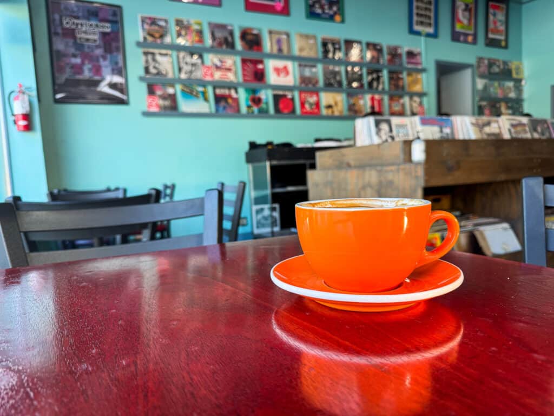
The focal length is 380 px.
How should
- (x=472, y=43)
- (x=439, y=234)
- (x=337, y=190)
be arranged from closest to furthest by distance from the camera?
(x=439, y=234) → (x=337, y=190) → (x=472, y=43)

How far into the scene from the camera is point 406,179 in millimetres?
1978

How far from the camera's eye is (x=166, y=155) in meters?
4.08

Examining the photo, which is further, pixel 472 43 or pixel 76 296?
pixel 472 43

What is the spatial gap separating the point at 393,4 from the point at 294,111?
7.17 ft

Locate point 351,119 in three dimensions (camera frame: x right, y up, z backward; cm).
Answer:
(96, 114, -493)

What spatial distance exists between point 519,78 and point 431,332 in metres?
7.39

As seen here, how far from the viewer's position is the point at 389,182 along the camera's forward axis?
2.07 metres

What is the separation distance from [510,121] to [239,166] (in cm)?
268

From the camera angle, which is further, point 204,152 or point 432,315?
point 204,152

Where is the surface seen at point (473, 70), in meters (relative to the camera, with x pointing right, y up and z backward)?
(3.01, 2.10, -5.84)

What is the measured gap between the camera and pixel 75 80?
12.0ft

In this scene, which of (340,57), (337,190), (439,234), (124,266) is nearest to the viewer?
(124,266)

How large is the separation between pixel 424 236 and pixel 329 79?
470 centimetres

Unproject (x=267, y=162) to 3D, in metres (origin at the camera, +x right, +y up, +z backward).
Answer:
(-0.09, 0.45, -3.78)

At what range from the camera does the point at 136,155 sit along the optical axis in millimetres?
3949

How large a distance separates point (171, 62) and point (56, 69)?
1083 millimetres

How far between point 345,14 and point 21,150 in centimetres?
396

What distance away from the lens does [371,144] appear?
2184 millimetres

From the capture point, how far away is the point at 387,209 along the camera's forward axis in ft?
1.09

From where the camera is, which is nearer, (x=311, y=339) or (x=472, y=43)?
(x=311, y=339)

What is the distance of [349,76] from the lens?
4.86 metres

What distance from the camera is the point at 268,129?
14.8 ft
